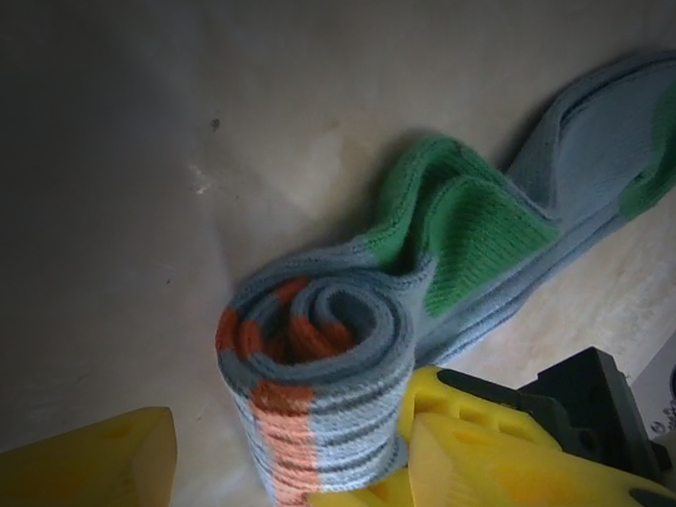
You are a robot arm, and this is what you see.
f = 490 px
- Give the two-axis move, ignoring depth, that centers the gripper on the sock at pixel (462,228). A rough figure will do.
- About 0.04 m to the right and 0.02 m up.
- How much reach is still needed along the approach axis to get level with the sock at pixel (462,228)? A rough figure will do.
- 0.05 m from the fingertips.
